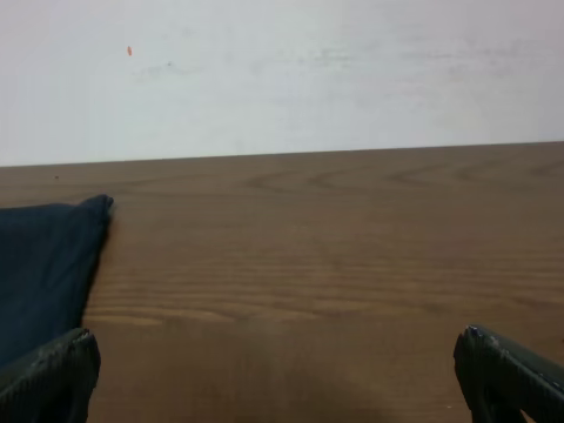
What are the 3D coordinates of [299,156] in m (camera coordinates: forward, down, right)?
(0.609, -0.087, 0.027)

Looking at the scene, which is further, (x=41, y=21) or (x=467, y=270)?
(x=41, y=21)

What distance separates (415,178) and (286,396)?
14.56 inches

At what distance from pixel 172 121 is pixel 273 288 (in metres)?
0.362

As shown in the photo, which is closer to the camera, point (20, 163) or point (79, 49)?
point (79, 49)

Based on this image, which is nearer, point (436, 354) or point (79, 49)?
point (436, 354)

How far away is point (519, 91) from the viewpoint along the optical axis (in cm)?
58.5

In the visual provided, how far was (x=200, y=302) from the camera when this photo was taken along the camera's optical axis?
1.123 feet

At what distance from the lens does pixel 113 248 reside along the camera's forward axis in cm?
41.9

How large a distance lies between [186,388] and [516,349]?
0.246 meters

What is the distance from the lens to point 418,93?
1.912 feet

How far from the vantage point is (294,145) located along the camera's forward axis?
0.622m

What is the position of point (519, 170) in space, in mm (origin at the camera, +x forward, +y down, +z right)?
(537, -57, 334)

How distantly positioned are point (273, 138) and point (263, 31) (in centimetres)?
15.8

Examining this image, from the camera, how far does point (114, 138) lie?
610 mm

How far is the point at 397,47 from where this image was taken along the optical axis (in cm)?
54.7

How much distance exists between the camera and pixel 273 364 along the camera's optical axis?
0.284m

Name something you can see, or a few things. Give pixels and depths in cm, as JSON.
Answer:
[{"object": "white wall", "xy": [310, 71], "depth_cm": 56.2}]
